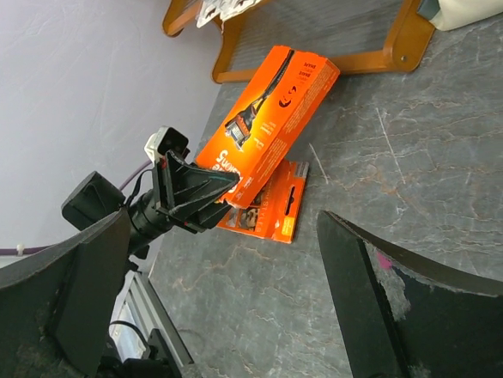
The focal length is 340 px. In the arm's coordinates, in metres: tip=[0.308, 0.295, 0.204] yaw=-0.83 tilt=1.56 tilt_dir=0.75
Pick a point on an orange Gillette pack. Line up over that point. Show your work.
Orange Gillette pack: at (293, 81)
Where the gripper would land: (443, 300)
Error right in the picture ≈ -0.025 m
Error up in the picture ≈ 0.219 m
Picture right, in the arm's axes = (cos(yaw), sin(yaw)) = (cos(-0.83), sin(-0.83)) = (0.675, -0.738)
Picture up, in the arm's axes = (-sin(yaw), cos(yaw)) = (0.738, 0.675)
Move = error right · picture right + error up · picture up = -0.025 · (0.675, -0.738) + 0.219 · (0.738, 0.675) = (0.145, 0.166) m
Goal = tip + move = (0.308, 0.295) + (0.145, 0.166) = (0.453, 0.461) m
Length of the move = √(0.145² + 0.166²) = 0.220 m
Lined up to begin with (within 0.02 m)? 0.220 ≥ 0.02, so no
